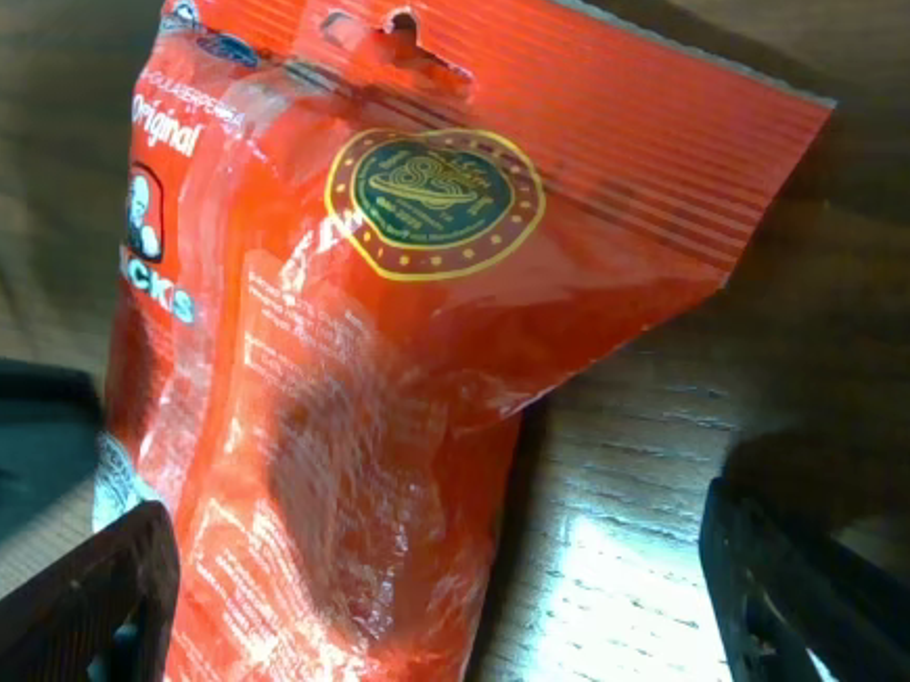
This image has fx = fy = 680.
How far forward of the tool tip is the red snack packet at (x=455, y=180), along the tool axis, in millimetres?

14 mm

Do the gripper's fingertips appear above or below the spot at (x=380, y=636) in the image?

Above

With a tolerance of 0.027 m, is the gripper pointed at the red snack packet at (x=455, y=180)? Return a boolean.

False

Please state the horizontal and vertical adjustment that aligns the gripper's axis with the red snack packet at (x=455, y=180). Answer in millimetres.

Right 4 mm and up 49 mm

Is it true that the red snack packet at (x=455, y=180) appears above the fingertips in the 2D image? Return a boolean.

True

